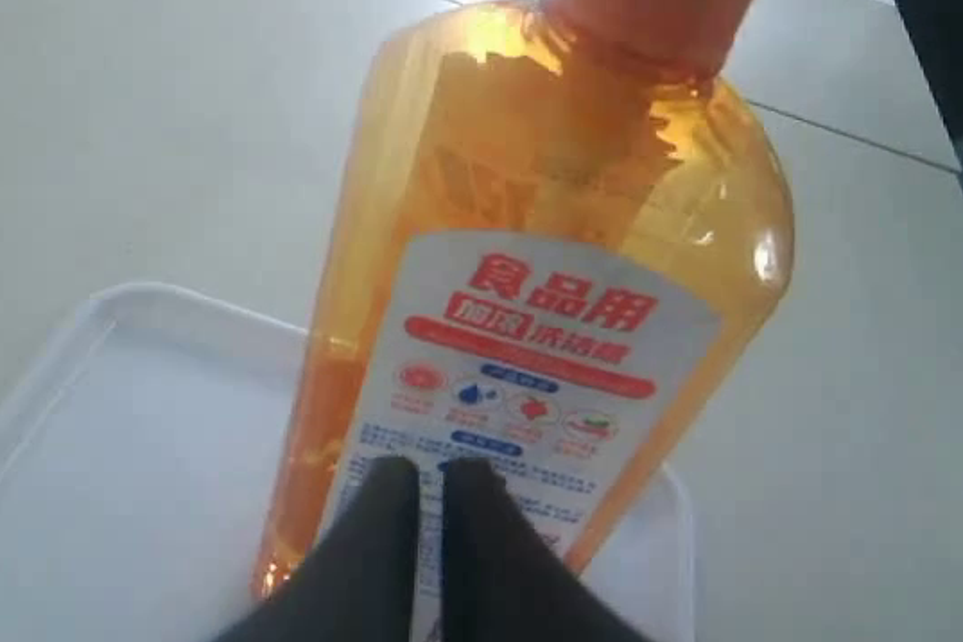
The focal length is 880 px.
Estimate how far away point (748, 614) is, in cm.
33.2
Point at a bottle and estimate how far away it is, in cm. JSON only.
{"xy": [562, 244], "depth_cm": 15.3}
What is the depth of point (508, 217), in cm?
15.3
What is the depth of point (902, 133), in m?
0.59
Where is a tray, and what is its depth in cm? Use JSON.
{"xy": [79, 553], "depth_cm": 29.3}
